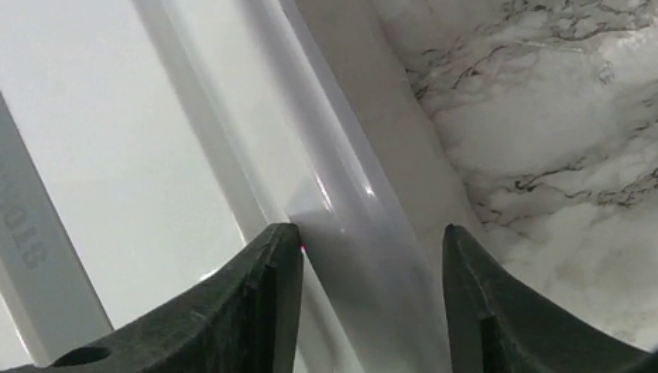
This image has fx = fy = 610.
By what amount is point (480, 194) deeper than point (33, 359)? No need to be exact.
~8 cm
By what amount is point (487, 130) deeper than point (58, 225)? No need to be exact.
~9 cm
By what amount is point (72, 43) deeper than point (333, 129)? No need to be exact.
~3 cm
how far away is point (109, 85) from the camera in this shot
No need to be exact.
~17 cm
